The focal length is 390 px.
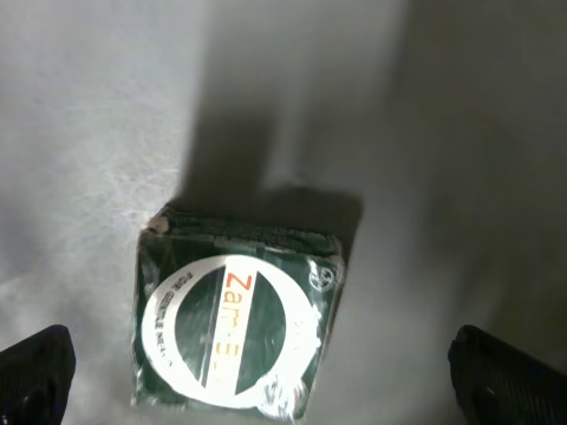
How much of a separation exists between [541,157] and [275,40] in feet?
0.322

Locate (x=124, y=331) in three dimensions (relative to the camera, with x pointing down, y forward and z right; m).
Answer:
(0.045, 0.142, -0.061)

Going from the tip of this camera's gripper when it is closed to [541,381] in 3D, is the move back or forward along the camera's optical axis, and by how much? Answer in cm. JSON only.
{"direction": "back", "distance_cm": 2.6}

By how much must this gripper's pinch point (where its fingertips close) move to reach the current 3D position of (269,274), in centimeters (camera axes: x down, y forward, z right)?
(-1.5, 2.0, 0.3)

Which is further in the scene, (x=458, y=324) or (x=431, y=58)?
(x=458, y=324)

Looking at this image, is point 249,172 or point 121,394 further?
point 121,394

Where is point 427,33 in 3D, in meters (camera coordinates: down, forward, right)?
(-0.056, 0.122, 0.045)

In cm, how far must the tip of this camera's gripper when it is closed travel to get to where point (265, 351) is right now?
2.7

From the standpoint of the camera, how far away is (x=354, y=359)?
0.149m

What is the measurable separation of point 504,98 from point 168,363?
5.47 inches

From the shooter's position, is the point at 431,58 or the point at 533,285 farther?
the point at 533,285

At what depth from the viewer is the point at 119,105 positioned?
121 mm

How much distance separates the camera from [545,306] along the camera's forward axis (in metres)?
0.149

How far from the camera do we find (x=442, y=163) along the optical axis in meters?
0.133

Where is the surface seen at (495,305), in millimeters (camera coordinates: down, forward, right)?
(35, 147, 79)

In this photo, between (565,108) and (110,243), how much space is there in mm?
161

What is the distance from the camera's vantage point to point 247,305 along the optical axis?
0.116m

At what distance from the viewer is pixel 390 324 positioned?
147 mm

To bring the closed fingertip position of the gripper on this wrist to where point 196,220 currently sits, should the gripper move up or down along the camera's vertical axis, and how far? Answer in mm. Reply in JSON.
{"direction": "up", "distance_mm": 31}

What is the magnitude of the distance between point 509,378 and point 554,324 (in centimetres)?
9.6

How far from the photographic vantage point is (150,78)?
0.119m

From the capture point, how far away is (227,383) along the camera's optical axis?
12.3 cm

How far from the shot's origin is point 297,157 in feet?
0.423

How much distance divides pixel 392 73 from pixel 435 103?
1.7cm

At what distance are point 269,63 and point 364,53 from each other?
0.098ft
